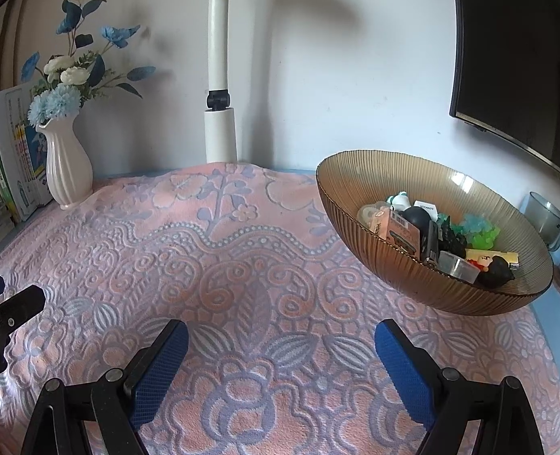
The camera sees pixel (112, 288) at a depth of 180 millimetres.
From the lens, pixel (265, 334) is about 156 millimetres away.
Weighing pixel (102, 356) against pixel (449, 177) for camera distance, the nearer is pixel (102, 356).
